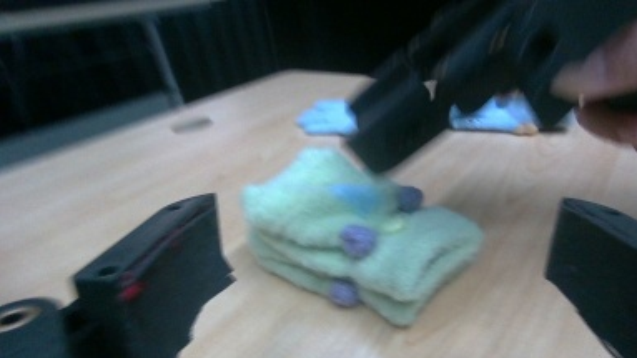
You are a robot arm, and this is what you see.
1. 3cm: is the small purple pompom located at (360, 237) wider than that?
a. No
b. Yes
a
